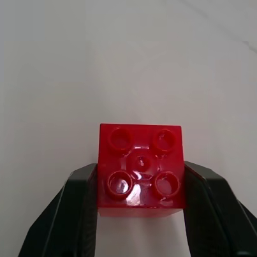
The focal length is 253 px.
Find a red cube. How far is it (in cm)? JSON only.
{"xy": [140, 169], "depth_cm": 9.0}
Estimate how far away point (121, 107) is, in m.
0.145
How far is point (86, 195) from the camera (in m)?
0.070
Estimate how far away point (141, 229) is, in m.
0.102
